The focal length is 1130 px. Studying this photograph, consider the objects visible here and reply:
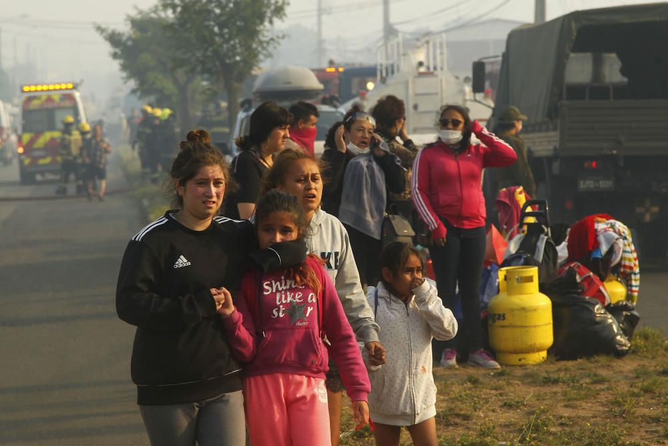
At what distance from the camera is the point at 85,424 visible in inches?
276

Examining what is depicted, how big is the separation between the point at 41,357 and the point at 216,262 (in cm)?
560

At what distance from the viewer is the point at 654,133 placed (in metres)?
13.0

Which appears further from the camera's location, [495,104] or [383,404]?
[495,104]

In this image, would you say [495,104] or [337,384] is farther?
[495,104]

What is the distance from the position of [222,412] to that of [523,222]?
5.75 metres

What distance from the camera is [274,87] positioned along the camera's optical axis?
65.9ft

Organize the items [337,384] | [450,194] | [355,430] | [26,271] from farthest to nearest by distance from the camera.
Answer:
[26,271] → [450,194] → [355,430] → [337,384]

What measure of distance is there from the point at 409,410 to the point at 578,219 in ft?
30.6

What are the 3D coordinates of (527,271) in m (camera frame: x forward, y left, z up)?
(8.04, -1.38, -0.34)

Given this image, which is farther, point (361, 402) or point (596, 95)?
point (596, 95)

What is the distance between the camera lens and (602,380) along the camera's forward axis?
7.46 meters

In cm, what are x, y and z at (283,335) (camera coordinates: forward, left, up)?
(399, 18, -40)

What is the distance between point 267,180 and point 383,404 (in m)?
1.10

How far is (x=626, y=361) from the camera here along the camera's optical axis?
814 cm

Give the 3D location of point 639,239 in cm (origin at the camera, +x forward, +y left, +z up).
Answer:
(1401, -380, -21)

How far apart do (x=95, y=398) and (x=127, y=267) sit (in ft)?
13.3

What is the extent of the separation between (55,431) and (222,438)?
10.9 feet

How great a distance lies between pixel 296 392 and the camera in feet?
13.1

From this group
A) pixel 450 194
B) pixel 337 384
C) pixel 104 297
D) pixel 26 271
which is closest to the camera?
pixel 337 384

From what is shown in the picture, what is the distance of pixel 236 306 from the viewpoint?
13.1ft

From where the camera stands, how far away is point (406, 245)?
507 cm

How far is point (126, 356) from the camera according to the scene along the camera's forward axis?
9.05 meters
